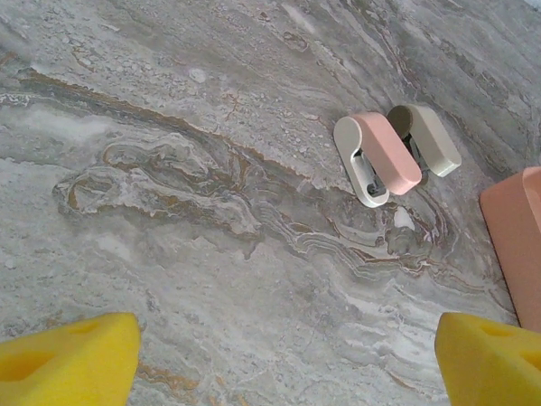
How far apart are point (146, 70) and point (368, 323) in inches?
8.05

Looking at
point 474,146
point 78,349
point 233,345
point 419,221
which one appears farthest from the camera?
point 474,146

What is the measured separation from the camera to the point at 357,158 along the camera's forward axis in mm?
246

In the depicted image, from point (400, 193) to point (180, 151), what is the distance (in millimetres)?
141

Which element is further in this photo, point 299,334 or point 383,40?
point 383,40

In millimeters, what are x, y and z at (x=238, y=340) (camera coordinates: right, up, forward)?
(-16, -71, 184)

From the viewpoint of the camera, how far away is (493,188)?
1.021 ft

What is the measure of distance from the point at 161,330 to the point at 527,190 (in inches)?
15.47

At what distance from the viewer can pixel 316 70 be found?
0.896ft

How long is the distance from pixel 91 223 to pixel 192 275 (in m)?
0.054

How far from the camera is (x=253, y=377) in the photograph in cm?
18.2

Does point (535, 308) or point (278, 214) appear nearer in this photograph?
point (278, 214)

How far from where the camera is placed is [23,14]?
0.183m

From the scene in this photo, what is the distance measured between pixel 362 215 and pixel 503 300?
0.161 meters

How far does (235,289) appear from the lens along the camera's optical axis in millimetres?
191

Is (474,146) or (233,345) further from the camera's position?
(474,146)

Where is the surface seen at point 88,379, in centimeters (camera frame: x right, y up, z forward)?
(-3.7, -3.6, 7.3)

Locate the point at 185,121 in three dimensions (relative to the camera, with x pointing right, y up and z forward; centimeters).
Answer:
(-4.9, 4.7, 20.8)

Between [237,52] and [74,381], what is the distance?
22.1cm

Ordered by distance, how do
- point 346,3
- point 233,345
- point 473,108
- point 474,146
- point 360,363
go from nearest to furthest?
point 233,345 < point 360,363 < point 346,3 < point 474,146 < point 473,108

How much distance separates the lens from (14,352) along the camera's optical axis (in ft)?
0.237

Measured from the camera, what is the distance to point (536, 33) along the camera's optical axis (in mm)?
538

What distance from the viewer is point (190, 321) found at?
0.577ft
